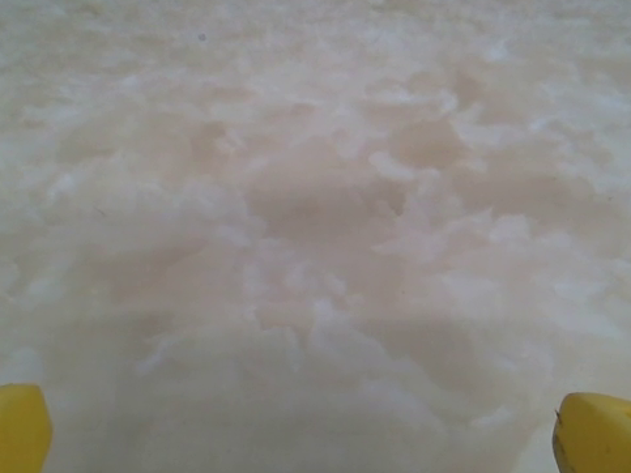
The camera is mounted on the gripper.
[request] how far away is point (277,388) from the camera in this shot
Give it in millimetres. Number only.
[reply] 178
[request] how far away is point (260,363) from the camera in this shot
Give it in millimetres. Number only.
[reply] 184
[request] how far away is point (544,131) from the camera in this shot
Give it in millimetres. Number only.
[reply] 264
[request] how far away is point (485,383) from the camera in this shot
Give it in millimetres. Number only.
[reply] 180
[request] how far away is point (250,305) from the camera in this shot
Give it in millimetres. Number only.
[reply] 199
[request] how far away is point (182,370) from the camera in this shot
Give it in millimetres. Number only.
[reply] 182
